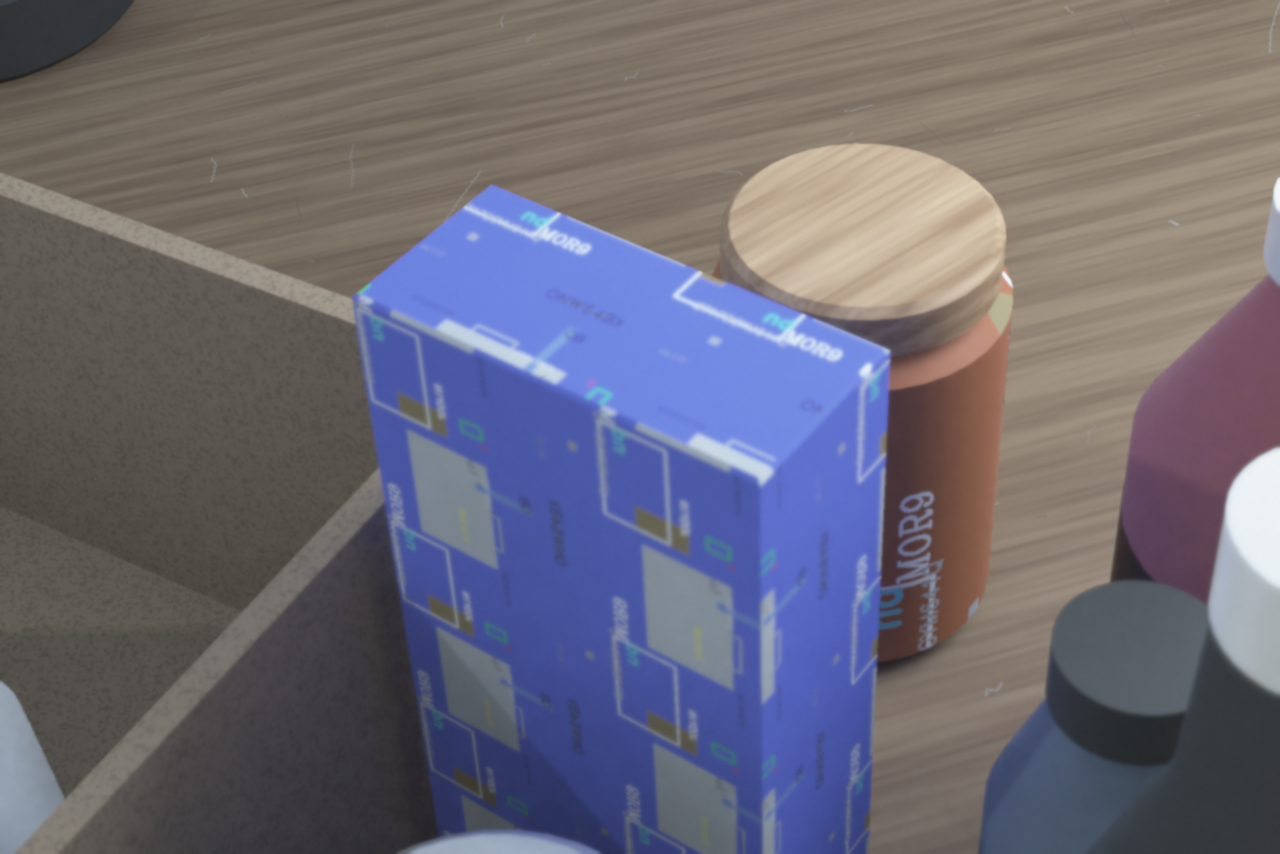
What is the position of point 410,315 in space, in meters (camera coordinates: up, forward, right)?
(0.019, 0.387, -0.039)

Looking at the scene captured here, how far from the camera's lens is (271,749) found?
0.438 m

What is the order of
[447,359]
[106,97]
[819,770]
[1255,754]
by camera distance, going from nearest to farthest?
[1255,754] < [447,359] < [819,770] < [106,97]

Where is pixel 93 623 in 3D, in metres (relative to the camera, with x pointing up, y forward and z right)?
(-0.050, 0.586, -0.140)

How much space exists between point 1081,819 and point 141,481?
0.910 feet

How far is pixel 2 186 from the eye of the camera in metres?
0.528

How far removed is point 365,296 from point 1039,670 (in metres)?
0.241

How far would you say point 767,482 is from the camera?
35.6 cm

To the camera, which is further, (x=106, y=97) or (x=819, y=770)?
(x=106, y=97)

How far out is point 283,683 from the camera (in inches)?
17.08

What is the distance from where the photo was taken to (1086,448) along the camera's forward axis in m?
0.623

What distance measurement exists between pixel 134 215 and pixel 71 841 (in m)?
0.363

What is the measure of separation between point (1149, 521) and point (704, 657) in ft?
0.306

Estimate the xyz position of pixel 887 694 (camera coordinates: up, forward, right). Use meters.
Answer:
(-0.066, 0.561, 0.061)

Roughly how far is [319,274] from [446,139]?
0.076 meters

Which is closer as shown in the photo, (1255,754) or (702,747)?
(1255,754)

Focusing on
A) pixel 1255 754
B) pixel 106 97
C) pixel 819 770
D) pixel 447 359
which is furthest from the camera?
pixel 106 97

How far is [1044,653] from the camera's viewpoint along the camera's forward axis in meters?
0.569

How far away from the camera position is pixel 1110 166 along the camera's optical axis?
2.352 feet

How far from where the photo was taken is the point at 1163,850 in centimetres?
31.3

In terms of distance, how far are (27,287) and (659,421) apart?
0.773 ft

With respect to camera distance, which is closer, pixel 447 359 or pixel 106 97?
pixel 447 359

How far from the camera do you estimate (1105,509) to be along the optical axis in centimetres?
60.5
